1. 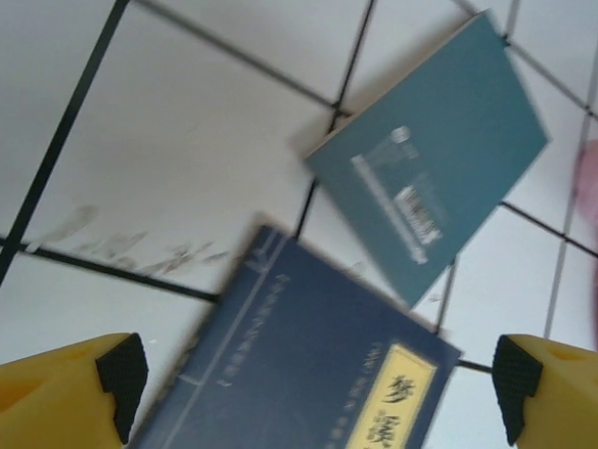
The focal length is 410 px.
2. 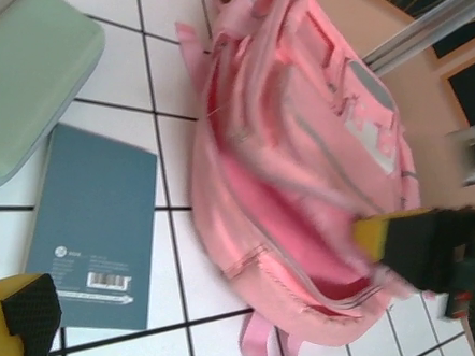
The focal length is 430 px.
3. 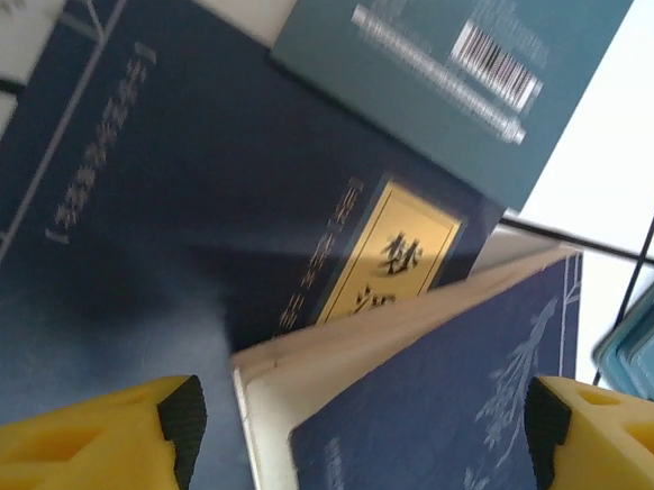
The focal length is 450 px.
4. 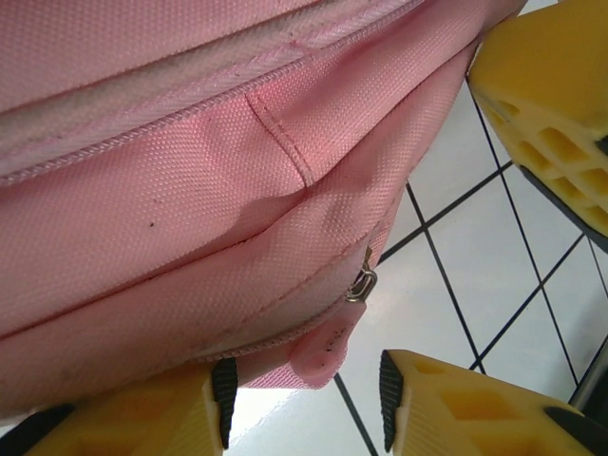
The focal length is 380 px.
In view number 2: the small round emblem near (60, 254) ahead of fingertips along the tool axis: 15.9cm.
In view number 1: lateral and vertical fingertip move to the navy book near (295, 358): Left by 0.9cm and down by 6.4cm.
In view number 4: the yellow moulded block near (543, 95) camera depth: 7.8cm.
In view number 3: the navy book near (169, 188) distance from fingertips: 6.8cm.
